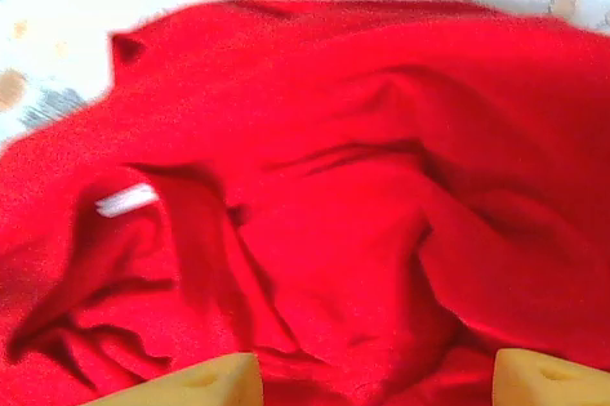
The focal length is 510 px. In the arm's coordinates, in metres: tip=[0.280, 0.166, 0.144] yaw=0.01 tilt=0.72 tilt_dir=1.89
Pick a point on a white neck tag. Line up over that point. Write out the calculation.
White neck tag: pixel (127, 200)
Going straight down, the gripper lands at: (445, 338)
Offset right in the picture ≈ -0.129 m
Offset up in the picture ≈ 0.057 m
Picture right, in the arm's axes = (cos(yaw), sin(yaw)) = (cos(0.01), sin(0.01)) = (1.000, 0.010)
Picture up, in the arm's axes = (-sin(yaw), cos(yaw)) = (-0.010, 1.000)
Move = offset right × picture right + offset up × picture up = -0.129 × (1.000, 0.010) + 0.057 × (-0.010, 1.000) = (-0.130, 0.056) m
Goal = tip + move = (0.280, 0.166) + (-0.130, 0.056) = (0.150, 0.222) m
Length of the move = √((-0.130)² + 0.056²) = 0.142 m
Lined up already (within 0.02 m)? 0.142 ≥ 0.02, so no
